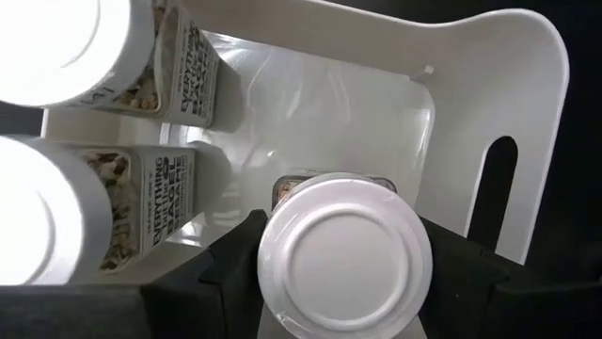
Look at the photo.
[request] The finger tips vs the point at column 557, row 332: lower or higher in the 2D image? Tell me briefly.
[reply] In the 2D image, the finger tips appear higher than the point at column 557, row 332.
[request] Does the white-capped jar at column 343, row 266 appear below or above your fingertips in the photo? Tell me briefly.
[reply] In the photo, the white-capped jar at column 343, row 266 is below the fingertips.
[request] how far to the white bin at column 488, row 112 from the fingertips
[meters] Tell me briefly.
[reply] The white bin at column 488, row 112 sits 0.092 metres from the gripper's fingertips.
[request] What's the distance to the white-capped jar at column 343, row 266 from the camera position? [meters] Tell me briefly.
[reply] Measured from the camera, the white-capped jar at column 343, row 266 is 0.074 metres away.
